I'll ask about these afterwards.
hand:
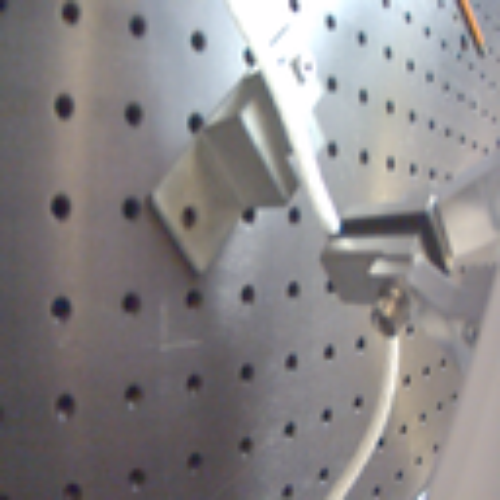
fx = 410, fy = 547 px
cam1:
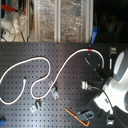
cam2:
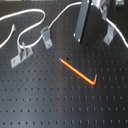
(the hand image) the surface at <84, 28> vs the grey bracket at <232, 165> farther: The grey bracket at <232, 165>.
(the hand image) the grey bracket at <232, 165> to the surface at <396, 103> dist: 129 mm.
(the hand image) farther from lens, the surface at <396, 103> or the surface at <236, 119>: The surface at <396, 103>.
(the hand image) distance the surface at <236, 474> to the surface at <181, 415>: 36 mm.
